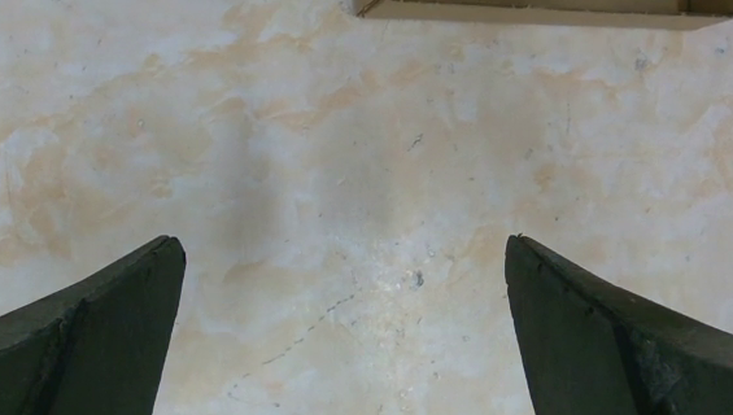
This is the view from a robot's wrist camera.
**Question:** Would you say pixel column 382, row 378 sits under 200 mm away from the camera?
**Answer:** no

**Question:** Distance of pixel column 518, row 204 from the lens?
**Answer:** About 28 cm from the camera.

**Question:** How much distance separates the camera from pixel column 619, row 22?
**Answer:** Maybe 29 cm.

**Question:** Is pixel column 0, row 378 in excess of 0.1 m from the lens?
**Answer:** no

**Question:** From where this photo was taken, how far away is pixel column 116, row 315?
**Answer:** Maybe 11 cm.

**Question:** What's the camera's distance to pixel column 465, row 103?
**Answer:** 27 cm.

